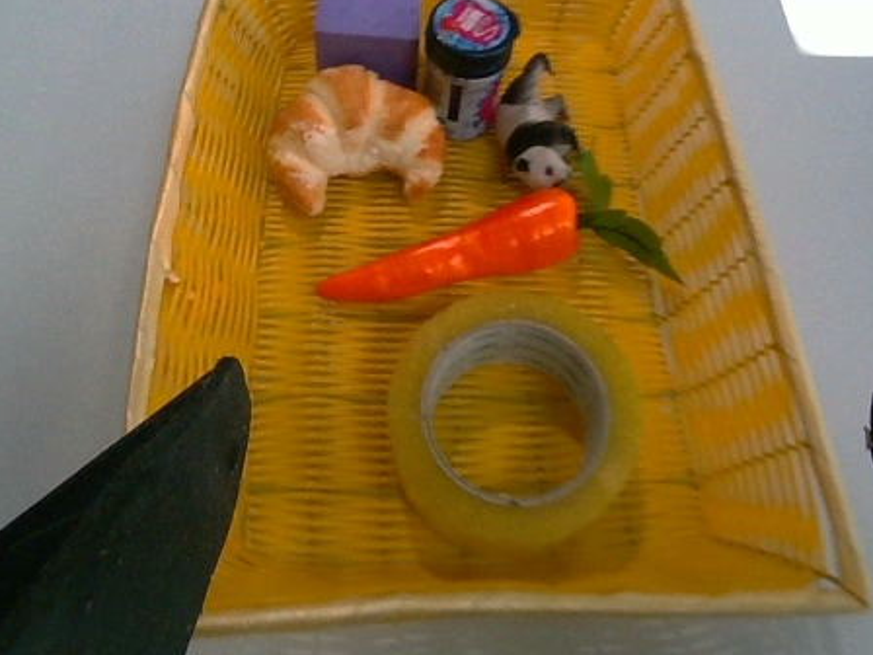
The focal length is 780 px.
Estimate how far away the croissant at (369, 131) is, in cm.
41.7
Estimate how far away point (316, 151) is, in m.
0.410
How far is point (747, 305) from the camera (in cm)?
37.0
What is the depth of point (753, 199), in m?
0.386
